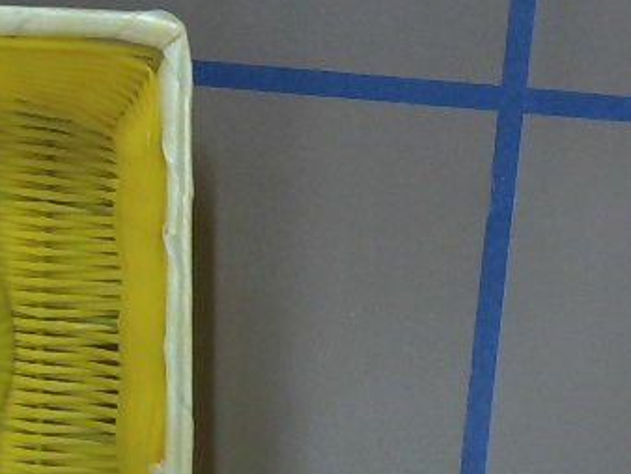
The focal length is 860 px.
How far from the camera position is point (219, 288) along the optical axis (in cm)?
34.5

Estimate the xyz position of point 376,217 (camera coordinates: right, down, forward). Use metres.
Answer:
(0.024, -0.008, 0.341)

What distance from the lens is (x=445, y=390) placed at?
34.2 cm

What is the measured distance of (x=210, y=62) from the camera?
342mm

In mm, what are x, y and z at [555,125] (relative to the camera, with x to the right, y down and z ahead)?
(95, -44, 336)

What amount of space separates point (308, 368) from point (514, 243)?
96 mm

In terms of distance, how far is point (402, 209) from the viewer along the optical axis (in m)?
0.340

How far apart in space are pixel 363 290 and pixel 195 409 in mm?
83

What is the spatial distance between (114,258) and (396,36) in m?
0.139

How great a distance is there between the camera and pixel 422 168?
0.340 m

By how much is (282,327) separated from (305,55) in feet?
0.355

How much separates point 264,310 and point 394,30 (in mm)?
122

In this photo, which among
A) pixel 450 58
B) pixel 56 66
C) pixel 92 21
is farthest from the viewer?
pixel 450 58

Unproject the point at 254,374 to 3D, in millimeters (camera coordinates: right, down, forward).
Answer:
(-24, 55, 345)

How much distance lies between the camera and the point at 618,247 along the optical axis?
0.337 metres

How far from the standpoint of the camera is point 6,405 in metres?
0.343

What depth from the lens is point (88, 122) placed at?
0.328 metres

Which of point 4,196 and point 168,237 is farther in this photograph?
point 4,196

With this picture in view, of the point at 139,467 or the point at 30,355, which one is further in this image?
the point at 30,355

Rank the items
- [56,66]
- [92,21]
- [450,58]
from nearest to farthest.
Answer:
[92,21] → [56,66] → [450,58]

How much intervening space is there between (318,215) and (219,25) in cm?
8.4

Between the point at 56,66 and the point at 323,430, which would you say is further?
the point at 323,430

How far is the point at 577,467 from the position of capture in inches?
13.41
